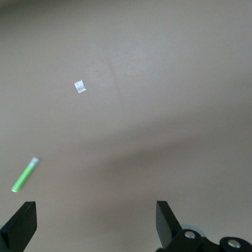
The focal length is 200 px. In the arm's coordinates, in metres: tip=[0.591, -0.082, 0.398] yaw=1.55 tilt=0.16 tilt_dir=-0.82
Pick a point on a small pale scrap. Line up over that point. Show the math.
Small pale scrap: at (80, 86)
Going straight down, the gripper lands at: (122, 121)
Error right in the picture ≈ -0.115 m
Error up in the picture ≈ 0.097 m
Picture right, in the arm's axes = (cos(yaw), sin(yaw)) = (cos(1.55), sin(1.55)) = (0.021, 1.000)
Picture up, in the arm's axes = (-sin(yaw), cos(yaw)) = (-1.000, 0.021)
Move = error right × picture right + error up × picture up = -0.115 × (0.021, 1.000) + 0.097 × (-1.000, 0.021) = (-0.099, -0.113) m
Goal = tip + move = (0.591, -0.082) + (-0.099, -0.113) = (0.492, -0.195) m
Distance to move = √((-0.099)² + (-0.113)²) = 0.150 m
Already lined up (within 0.02 m)? 0.150 ≥ 0.02, so no
